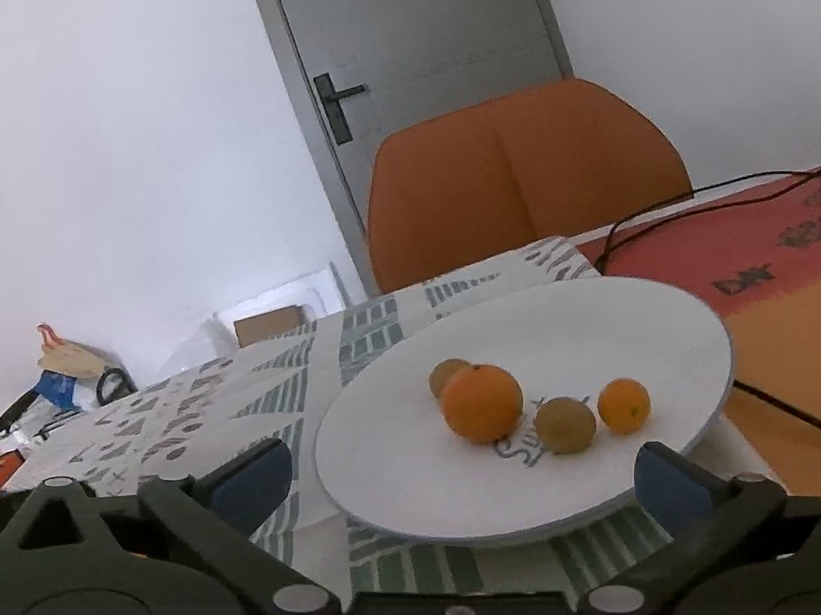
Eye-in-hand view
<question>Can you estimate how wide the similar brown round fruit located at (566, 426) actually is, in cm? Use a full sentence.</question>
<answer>The estimated width of the similar brown round fruit located at (566, 426) is 2.8 cm.</answer>
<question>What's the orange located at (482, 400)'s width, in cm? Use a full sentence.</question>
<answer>A gripper closing on the orange located at (482, 400) needs an opening of about 4.1 cm.</answer>
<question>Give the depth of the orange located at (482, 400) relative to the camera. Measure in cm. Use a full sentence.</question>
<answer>The camera sees the orange located at (482, 400) at a depth of 25.7 cm.</answer>
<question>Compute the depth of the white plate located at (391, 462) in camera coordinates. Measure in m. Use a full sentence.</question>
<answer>In this image, the depth of the white plate located at (391, 462) is roughly 0.263 m.</answer>
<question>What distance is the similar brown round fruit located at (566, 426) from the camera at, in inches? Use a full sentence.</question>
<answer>From the viewpoint of this photo, the similar brown round fruit located at (566, 426) is 9.1 in away.</answer>
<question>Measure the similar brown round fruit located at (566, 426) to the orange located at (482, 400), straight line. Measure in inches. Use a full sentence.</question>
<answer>From the similar brown round fruit located at (566, 426) to the orange located at (482, 400) it is 1.8 in.</answer>
